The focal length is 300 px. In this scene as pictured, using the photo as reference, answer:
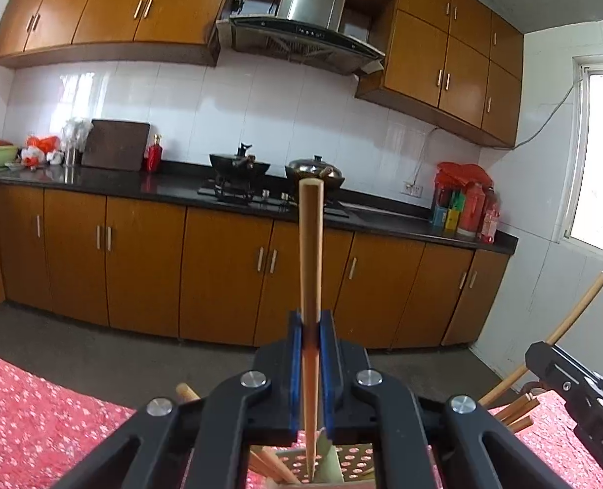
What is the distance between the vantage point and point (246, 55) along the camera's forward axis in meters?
1.54

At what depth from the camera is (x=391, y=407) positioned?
0.07 meters

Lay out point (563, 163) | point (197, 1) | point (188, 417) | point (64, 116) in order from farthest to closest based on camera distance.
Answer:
point (64, 116)
point (563, 163)
point (197, 1)
point (188, 417)

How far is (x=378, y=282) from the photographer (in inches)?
58.79

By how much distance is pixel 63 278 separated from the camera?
1.15 meters

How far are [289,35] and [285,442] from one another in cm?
154.0

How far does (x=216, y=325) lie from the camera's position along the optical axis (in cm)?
139.3

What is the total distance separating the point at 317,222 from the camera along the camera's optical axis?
9.3 cm

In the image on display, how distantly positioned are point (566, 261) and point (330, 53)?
1.74 meters

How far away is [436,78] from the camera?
4.684 ft

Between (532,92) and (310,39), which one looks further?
(532,92)

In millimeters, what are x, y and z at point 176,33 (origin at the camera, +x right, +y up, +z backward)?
(-608, 1013, -1113)

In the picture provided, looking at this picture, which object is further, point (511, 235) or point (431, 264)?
point (511, 235)

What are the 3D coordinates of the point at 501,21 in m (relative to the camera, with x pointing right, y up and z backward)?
(1.414, 1.603, -1.362)

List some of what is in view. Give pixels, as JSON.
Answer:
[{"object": "pink floral tablecloth", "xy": [15, 418]}]

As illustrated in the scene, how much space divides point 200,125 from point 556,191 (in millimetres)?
2173

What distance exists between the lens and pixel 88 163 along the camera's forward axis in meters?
1.44

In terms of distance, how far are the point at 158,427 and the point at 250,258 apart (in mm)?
1279
